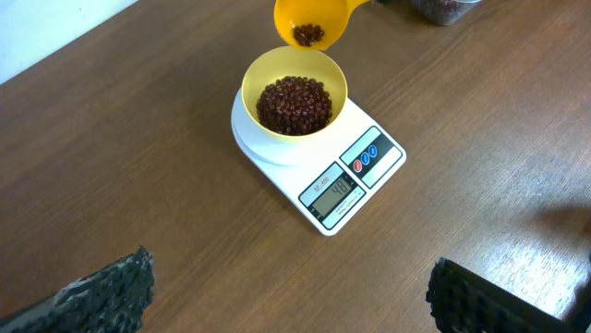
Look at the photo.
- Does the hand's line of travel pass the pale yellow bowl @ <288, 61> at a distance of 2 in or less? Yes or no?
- yes
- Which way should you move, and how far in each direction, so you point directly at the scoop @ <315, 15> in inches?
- 0.7 in right, 3.0 in up
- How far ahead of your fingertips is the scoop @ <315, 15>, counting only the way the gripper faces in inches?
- around 9.0 in
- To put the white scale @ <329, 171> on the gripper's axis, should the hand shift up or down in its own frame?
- down
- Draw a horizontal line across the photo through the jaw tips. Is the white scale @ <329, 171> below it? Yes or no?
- no
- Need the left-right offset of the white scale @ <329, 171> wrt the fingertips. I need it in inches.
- 1.6 in right
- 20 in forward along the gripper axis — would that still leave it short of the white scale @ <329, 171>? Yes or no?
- no
